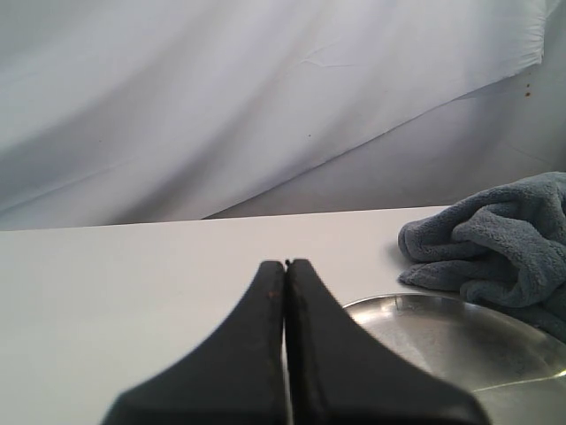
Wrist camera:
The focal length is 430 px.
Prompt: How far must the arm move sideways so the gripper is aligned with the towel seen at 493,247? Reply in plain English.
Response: Lining my fingers up with the towel seen at 493,247 takes a sideways move of 14.9 centimeters to the right.

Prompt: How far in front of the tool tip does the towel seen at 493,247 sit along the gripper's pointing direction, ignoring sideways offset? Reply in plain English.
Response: The forward distance from the fingertips along the approach axis to the towel seen at 493,247 is 17.6 centimeters.

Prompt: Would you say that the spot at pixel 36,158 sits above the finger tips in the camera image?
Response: Yes.

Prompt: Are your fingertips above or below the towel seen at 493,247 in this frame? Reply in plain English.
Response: The fingertips appear below the towel seen at 493,247 in the frame.

